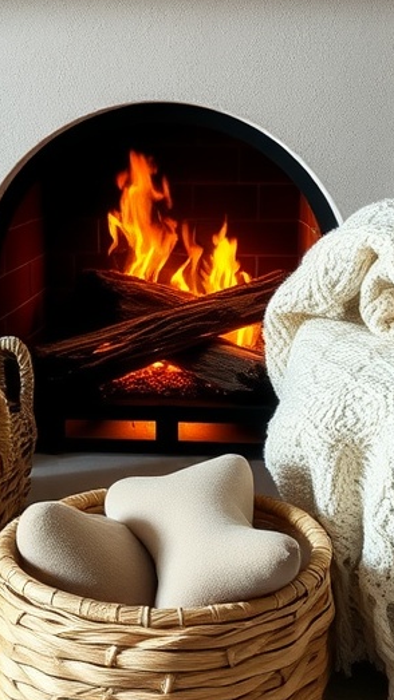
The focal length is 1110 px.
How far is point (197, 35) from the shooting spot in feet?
6.33

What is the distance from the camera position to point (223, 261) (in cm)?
224

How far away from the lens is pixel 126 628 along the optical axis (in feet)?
3.49

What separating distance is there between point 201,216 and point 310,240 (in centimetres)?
23

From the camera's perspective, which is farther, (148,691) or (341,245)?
(341,245)

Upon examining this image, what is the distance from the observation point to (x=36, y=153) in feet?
6.73

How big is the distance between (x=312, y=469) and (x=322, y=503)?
0.14ft

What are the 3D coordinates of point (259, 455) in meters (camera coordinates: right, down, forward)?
(0.12, 0.20, 2.18)

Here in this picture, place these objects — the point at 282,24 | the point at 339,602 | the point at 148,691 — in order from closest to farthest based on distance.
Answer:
the point at 148,691, the point at 339,602, the point at 282,24

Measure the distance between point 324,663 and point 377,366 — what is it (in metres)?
0.33

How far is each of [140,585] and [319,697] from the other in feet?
0.76

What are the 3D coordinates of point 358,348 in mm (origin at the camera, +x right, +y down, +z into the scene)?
(194, -2, 1344)

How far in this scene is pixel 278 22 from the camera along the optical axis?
6.28 feet

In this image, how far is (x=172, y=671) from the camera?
1059mm

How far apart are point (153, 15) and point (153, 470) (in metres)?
0.82

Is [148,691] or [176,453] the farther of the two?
[176,453]

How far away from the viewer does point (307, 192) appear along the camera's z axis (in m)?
2.03

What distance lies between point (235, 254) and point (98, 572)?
116 cm

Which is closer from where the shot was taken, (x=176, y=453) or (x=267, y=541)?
(x=267, y=541)

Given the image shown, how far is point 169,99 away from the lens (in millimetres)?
1965

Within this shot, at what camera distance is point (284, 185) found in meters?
2.22

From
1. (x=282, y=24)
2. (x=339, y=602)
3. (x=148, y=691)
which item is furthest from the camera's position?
(x=282, y=24)

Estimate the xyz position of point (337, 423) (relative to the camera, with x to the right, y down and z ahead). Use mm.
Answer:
(156, 82, 1255)
